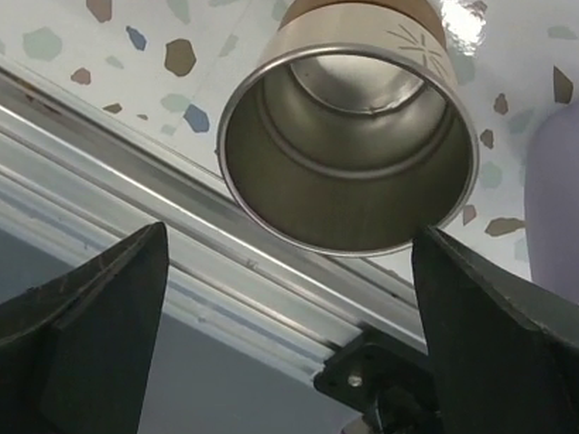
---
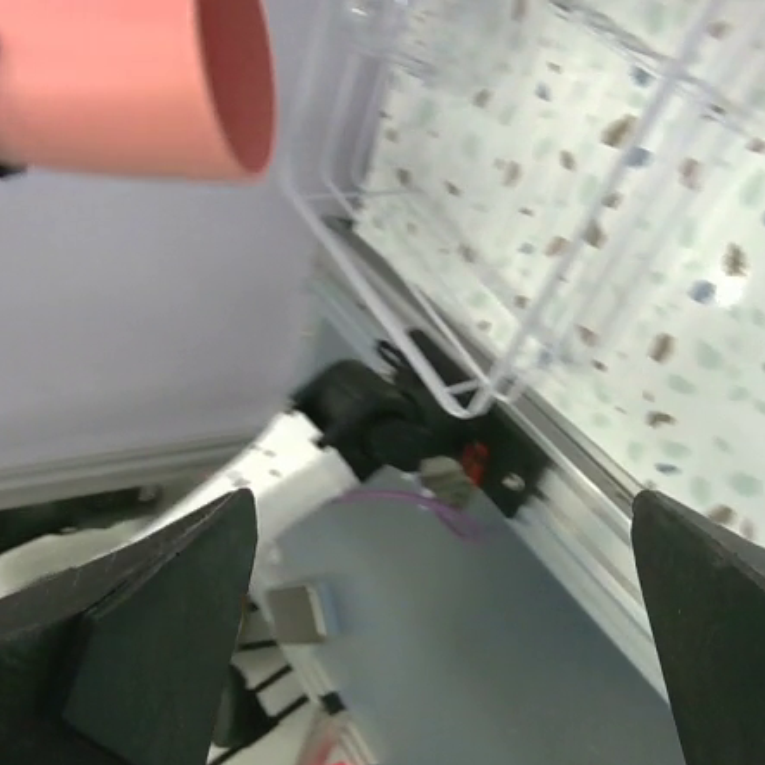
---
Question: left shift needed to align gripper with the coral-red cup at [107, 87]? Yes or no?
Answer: Yes.

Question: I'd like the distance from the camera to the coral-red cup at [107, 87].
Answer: Approx. 18.8 cm.

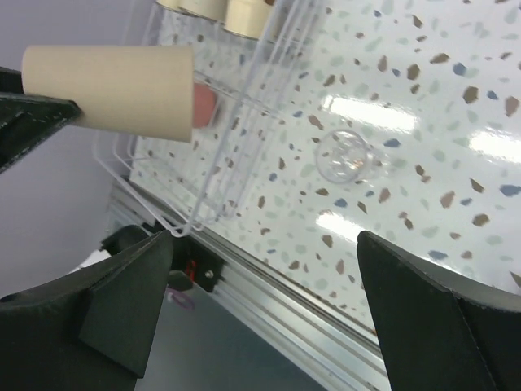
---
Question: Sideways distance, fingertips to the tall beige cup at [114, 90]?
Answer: Left by 11.9 cm.

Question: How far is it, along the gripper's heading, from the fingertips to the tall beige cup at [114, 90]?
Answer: Approx. 14.5 cm.

